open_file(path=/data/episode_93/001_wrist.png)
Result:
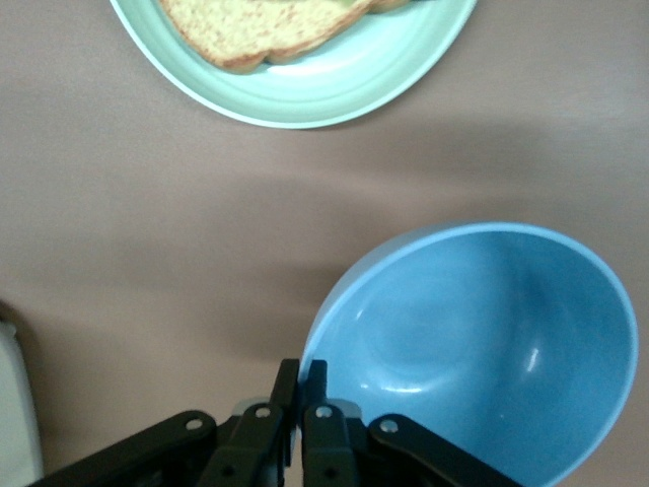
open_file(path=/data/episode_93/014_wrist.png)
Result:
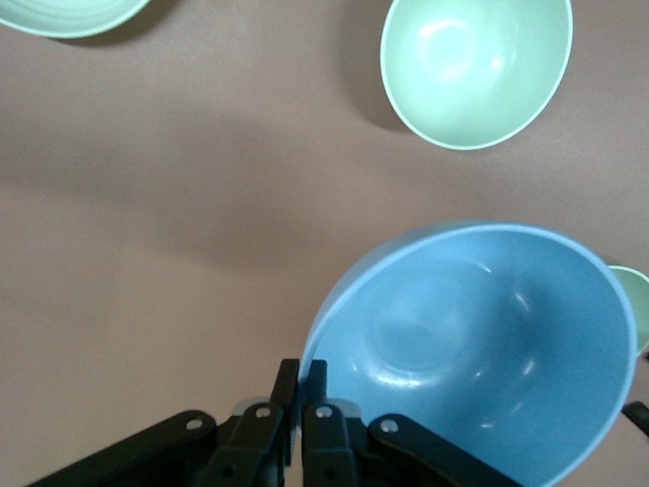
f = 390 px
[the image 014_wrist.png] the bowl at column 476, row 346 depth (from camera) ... 195 millimetres
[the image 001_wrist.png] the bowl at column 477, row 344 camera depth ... 194 millimetres
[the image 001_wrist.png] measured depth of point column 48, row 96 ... 242 millimetres
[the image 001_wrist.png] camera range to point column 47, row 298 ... 287 millimetres
